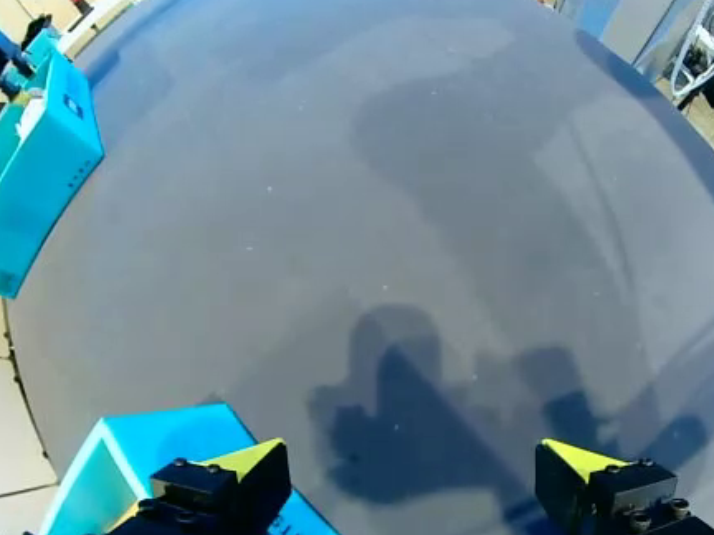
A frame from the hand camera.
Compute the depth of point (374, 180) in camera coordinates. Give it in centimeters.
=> About 30.9 cm.
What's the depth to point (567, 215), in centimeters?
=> About 27.3 cm.
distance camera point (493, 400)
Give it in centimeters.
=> About 24.1 cm.
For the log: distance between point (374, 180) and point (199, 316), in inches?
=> About 7.9 in.
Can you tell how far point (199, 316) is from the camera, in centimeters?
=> About 30.0 cm.
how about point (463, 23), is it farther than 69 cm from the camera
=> No.
